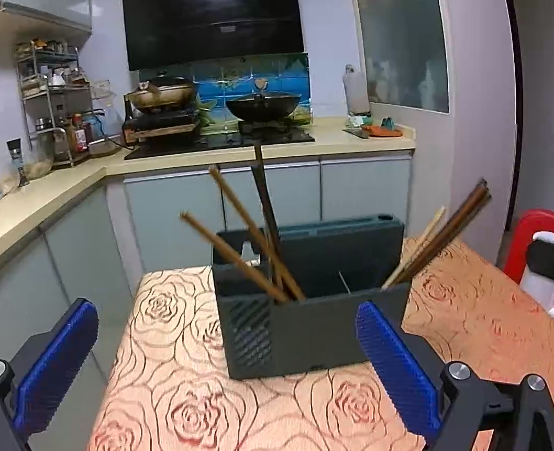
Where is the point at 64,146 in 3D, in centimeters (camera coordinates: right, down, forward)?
(-86.1, -32.6, 108.4)

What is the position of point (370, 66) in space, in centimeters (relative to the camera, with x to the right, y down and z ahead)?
(50.0, -78.4, 145.0)

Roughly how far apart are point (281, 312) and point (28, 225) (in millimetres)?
655

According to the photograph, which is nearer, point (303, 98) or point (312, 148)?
point (312, 148)

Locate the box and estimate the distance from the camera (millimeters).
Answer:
(309,310), 315 millimeters

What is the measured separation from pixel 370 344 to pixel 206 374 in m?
0.312

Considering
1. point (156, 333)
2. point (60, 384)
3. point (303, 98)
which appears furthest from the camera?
point (303, 98)

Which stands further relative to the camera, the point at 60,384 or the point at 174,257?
the point at 174,257

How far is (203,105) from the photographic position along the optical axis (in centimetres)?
152.7

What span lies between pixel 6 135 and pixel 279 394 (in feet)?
4.240

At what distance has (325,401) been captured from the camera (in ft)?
1.042

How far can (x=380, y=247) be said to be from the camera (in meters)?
0.348

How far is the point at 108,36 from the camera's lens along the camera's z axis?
130.7 cm

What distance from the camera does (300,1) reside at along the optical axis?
4.475 ft

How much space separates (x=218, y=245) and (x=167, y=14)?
146.1 cm

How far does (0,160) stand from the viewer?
85.2cm

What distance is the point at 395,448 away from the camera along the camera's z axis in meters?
0.250

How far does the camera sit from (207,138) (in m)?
1.334
